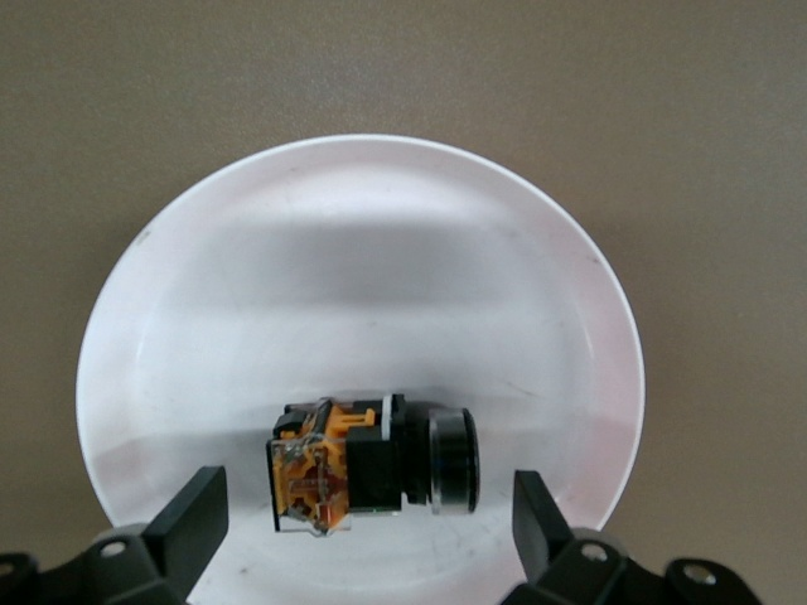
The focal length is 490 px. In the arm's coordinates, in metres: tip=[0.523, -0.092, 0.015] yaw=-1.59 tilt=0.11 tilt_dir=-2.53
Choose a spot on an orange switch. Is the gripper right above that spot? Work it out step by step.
Orange switch: at (372, 474)
Where the gripper would land: (374, 482)
Gap right in the picture ~ -0.001 m
Gap up in the picture ~ 0.009 m
Picture right, in the arm's axes = (cos(yaw), sin(yaw)) = (cos(-1.59), sin(-1.59)) = (-0.019, -1.000)
Picture up, in the arm's axes = (-sin(yaw), cos(yaw)) = (1.000, -0.019)
Move = gap right * picture right + gap up * picture up = -0.001 * (-0.019, -1.000) + 0.009 * (1.000, -0.019) = (0.009, 0.001) m
New position = tip + move = (0.523, -0.092) + (0.009, 0.001) = (0.532, -0.091) m
Distance to move = sqrt(0.009**2 + 0.001**2) = 0.009 m
Lined up (within 0.02 m)? 0.009 < 0.02, so yes
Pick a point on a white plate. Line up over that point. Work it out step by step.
White plate: at (354, 277)
Where the gripper would land: (374, 482)
Gap right in the picture ~ -0.005 m
Gap up in the picture ~ 0.067 m
Picture right, in the arm's axes = (cos(yaw), sin(yaw)) = (cos(-1.59), sin(-1.59)) = (-0.019, -1.000)
Picture up, in the arm's axes = (-sin(yaw), cos(yaw)) = (1.000, -0.019)
Move = gap right * picture right + gap up * picture up = -0.005 * (-0.019, -1.000) + 0.067 * (1.000, -0.019) = (0.067, 0.004) m
New position = tip + move = (0.523, -0.092) + (0.067, 0.004) = (0.590, -0.088) m
Distance to move = sqrt(0.067**2 + 0.004**2) = 0.067 m
Lined up before the move (within 0.02 m)? 0.067 >= 0.02, so no
